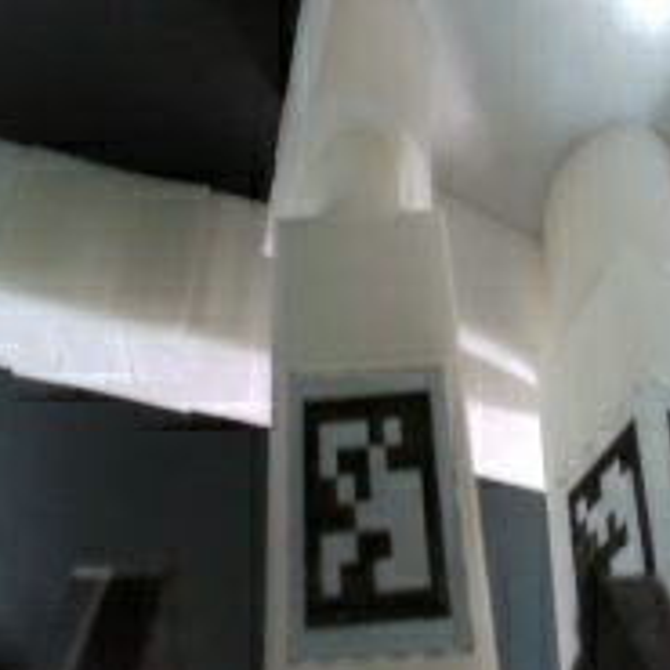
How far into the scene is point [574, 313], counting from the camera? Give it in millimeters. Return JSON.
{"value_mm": 135}
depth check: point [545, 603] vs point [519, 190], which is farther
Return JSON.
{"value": "point [545, 603]"}
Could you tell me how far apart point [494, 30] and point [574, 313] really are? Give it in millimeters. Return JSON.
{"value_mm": 42}
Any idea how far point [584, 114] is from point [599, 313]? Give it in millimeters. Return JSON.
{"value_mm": 30}
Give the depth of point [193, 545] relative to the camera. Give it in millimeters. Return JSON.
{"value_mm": 276}
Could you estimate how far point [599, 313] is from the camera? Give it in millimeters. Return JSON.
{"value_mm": 128}
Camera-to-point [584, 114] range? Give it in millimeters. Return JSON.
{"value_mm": 139}
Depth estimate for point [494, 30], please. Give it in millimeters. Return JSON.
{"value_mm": 132}
